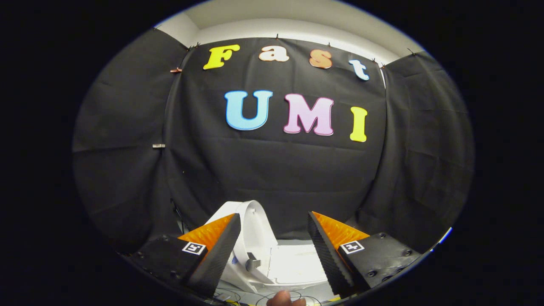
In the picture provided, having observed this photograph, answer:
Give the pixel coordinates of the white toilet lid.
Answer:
[255,229]

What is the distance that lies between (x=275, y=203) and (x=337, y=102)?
3.123 feet

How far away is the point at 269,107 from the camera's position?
843 millimetres

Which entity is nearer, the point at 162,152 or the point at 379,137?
the point at 162,152

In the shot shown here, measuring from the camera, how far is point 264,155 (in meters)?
0.88

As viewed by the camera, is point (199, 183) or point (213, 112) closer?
point (213, 112)

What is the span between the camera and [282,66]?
0.81 meters

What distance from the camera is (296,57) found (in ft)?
2.64

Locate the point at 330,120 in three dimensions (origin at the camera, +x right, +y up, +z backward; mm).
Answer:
(376, 306, -877)

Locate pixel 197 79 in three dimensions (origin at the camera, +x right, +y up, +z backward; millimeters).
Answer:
(-601, 701, -782)

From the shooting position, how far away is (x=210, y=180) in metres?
0.90

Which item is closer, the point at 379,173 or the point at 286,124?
the point at 286,124

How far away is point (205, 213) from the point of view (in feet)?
3.10

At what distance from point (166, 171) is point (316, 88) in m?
1.32

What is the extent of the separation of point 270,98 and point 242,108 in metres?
0.19

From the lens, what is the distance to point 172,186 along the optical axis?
85.3 cm

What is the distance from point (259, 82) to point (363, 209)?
1.48 meters

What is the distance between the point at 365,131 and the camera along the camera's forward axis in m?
0.90
